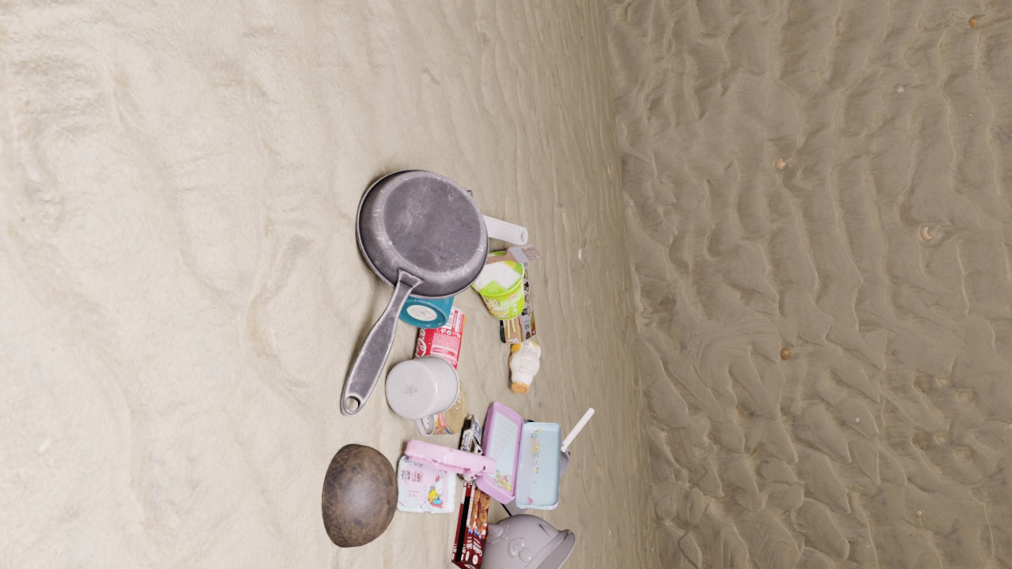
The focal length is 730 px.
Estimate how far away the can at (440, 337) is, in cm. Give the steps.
Edges: (457, 307), (448, 362)
Actual span: about 8.3 cm
Span in pixels = sqrt((457 - 448)^2 + (362 - 307)^2) = 56 px
Distance from the camera = focal length * actual span / span in pixels = 730 * 8.3 / 56 = 108.2 cm
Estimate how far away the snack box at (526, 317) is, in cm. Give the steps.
Edges: (525, 271), (525, 340)
Actual span: about 14.0 cm
Span in pixels = 340 - 271 = 69 px
Distance from the camera = focal length * actual span / span in pixels = 730 * 14.0 / 69 = 148.1 cm
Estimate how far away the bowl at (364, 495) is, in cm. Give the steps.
Edges: (357, 443), (357, 546)
Actual span: about 12.4 cm
Span in pixels = 546 - 443 = 103 px
Distance from the camera = focal length * actual span / span in pixels = 730 * 12.4 / 103 = 87.9 cm
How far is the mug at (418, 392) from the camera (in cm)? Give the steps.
Edges: (384, 388), (460, 388)
Actual span: about 10.4 cm
Span in pixels = 460 - 384 = 76 px
Distance from the camera = focal length * actual span / span in pixels = 730 * 10.4 / 76 = 99.9 cm
